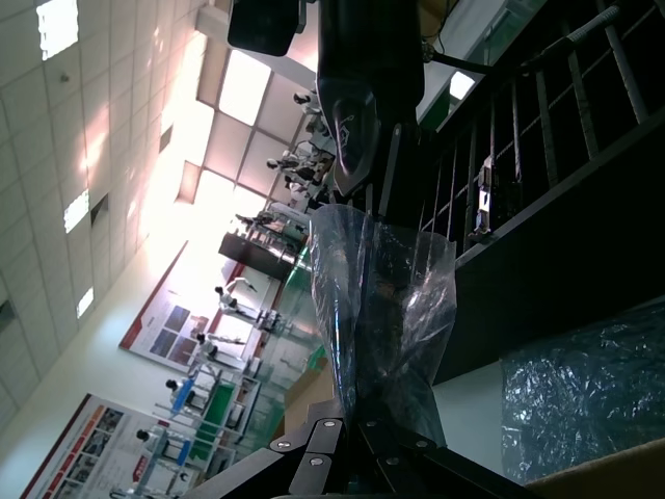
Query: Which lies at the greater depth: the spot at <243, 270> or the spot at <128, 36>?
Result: The spot at <243, 270>.
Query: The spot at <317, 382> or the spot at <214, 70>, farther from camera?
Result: The spot at <214, 70>.
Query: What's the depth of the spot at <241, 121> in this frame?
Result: 26.5 ft.
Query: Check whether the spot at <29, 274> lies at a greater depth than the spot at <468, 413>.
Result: Yes.
